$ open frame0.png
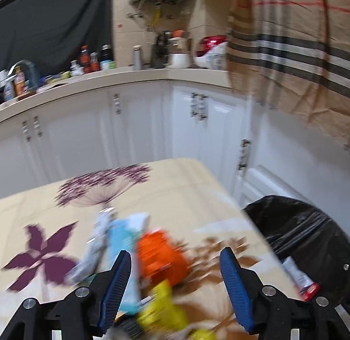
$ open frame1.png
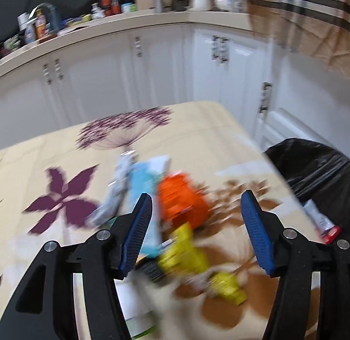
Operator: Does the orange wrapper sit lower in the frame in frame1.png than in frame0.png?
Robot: No.
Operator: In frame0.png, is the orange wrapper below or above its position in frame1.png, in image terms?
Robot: Below.
